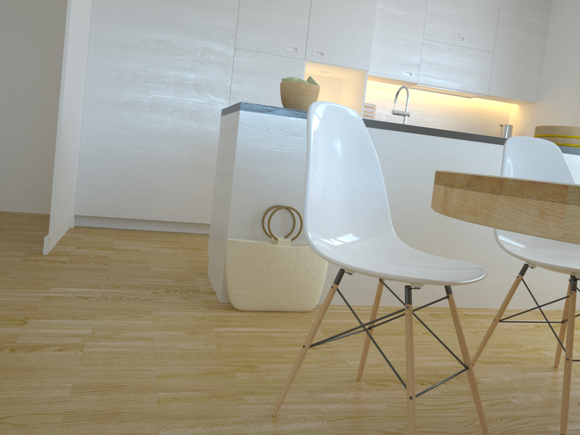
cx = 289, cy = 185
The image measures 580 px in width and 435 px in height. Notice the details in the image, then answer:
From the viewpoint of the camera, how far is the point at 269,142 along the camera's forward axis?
2376mm

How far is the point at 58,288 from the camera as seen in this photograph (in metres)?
2.33

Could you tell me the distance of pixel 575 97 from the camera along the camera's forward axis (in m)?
4.72

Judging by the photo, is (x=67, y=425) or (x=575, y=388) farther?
(x=575, y=388)

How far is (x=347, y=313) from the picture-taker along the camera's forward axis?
2423 millimetres

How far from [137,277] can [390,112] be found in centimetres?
335

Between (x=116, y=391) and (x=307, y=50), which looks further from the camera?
(x=307, y=50)

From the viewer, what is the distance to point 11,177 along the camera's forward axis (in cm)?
424

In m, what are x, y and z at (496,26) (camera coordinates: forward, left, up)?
(4.97, -2.05, 1.58)

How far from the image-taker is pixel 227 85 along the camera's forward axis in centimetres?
408

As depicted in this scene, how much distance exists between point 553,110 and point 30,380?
5030mm

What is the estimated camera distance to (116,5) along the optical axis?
380cm

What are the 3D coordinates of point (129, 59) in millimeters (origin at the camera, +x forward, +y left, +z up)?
(3856, 1235, 970)

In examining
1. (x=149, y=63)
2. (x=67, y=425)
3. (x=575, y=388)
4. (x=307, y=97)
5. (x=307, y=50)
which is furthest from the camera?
(x=307, y=50)

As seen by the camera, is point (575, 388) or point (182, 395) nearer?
point (182, 395)

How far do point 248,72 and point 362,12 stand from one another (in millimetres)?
1150

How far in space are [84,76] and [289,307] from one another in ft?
8.11

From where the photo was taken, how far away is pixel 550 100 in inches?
197

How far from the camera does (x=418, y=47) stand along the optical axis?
15.6 ft

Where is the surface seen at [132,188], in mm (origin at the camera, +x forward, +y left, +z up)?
(3946, 1242, -24)

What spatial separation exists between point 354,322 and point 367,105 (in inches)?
113

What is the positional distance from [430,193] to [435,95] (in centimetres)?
293

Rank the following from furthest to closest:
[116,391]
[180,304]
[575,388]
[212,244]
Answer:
[212,244], [180,304], [575,388], [116,391]
